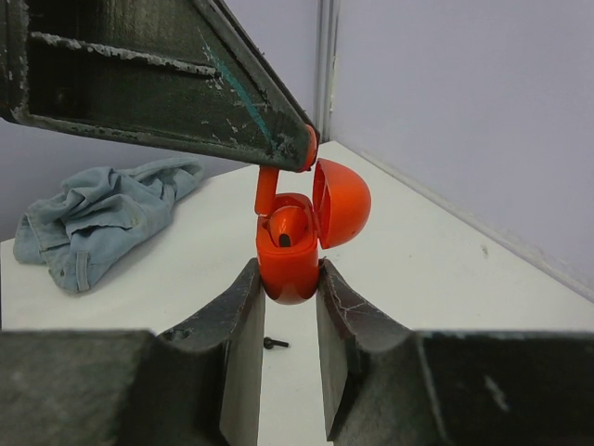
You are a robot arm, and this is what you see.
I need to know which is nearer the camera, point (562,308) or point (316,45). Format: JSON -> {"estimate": "point (562,308)"}
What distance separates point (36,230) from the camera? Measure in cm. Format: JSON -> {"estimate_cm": 57.1}
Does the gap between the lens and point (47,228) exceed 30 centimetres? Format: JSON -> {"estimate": true}
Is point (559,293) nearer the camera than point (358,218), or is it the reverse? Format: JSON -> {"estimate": "point (358,218)"}
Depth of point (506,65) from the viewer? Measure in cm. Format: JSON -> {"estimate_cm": 50.2}
